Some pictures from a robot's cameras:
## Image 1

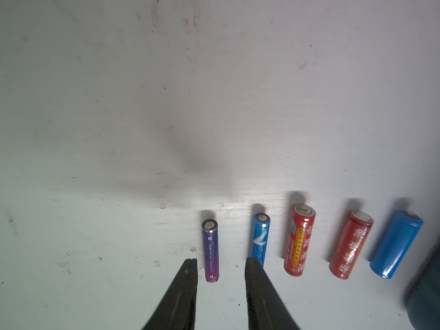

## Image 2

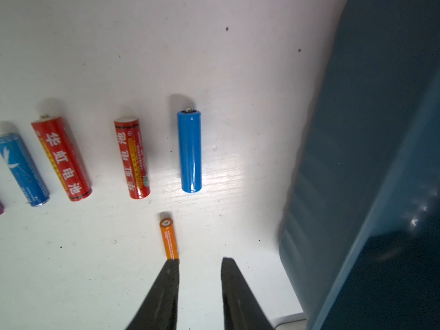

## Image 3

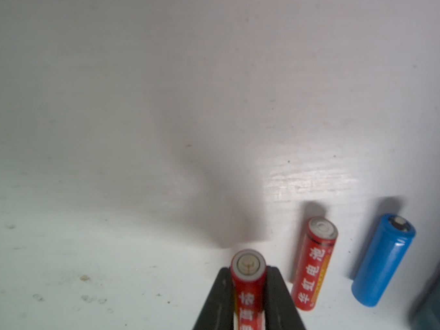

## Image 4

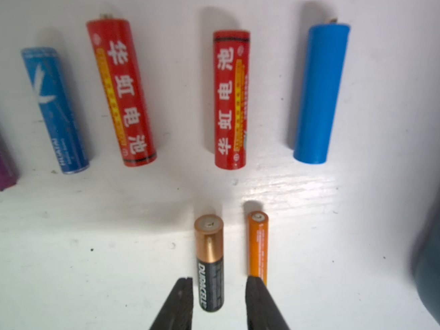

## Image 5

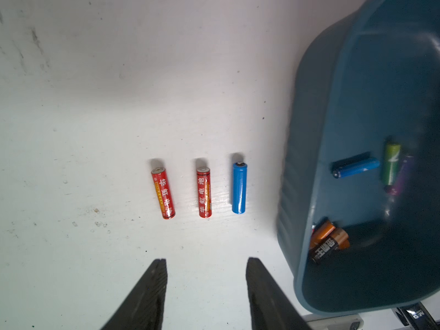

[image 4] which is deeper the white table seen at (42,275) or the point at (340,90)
Between the white table seen at (42,275) and the point at (340,90), the more distant from the lens is the white table seen at (42,275).
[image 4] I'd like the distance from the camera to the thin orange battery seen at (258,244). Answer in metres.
Looking through the camera, the thin orange battery seen at (258,244) is about 0.110 m away.
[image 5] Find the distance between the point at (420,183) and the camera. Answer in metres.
The estimated depth of the point at (420,183) from the camera is 0.205 m.
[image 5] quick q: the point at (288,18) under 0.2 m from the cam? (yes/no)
yes
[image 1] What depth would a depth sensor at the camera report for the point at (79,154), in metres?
The scene depth at the point at (79,154) is 0.099 m.
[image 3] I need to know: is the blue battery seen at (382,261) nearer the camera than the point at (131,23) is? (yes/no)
no
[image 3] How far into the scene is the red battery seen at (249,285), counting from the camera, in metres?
The camera sees the red battery seen at (249,285) at a depth of 0.081 m.
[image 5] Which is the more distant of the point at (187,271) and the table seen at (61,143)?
Ranking the point at (187,271) and the table seen at (61,143) by depth, the farther comes out as the point at (187,271).
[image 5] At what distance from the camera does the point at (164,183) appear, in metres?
Seen from the camera, the point at (164,183) lies at a depth of 0.166 m.
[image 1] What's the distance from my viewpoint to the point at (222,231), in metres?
From where the picture was taken, the point at (222,231) is about 0.124 m away.
